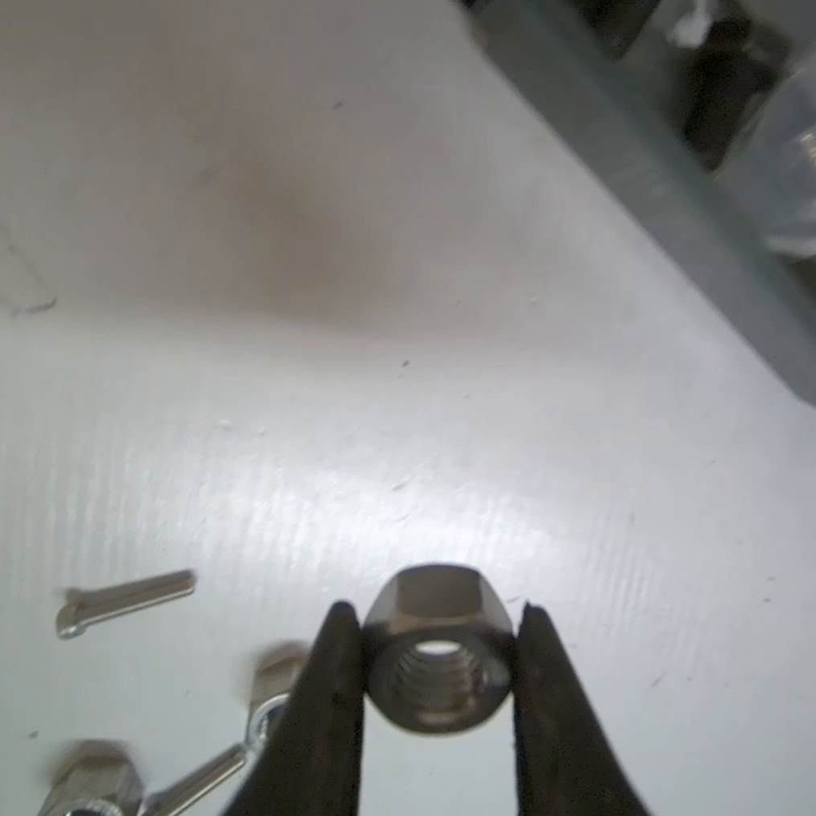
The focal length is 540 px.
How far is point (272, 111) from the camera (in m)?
0.141
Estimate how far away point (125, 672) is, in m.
0.161
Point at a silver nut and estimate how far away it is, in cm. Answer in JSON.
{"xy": [435, 627], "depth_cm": 8.3}
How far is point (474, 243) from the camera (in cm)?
15.8
